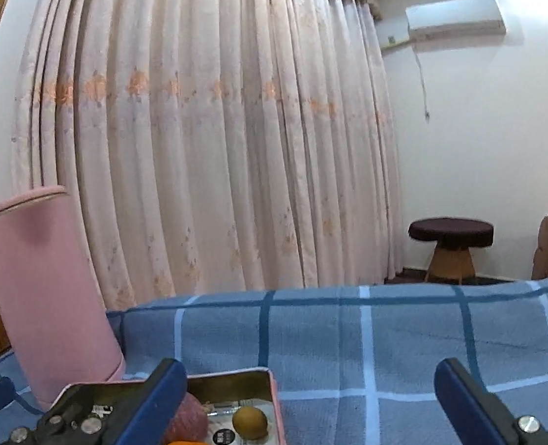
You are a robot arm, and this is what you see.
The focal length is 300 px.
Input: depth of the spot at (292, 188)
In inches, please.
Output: The depth is 57.3 inches.
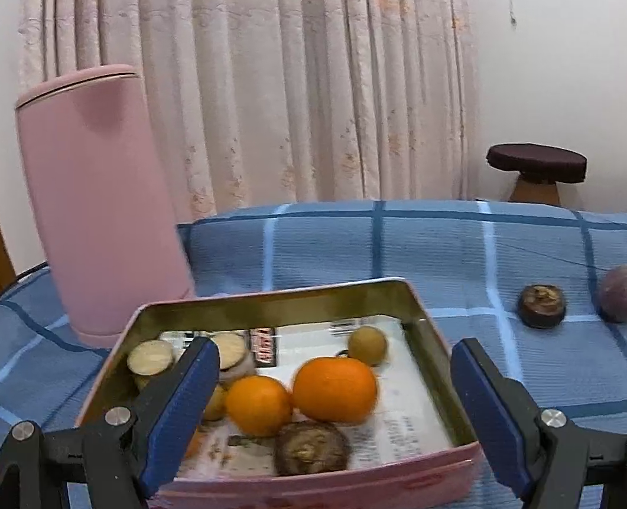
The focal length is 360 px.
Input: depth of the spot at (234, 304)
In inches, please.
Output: The depth is 10.1 inches.
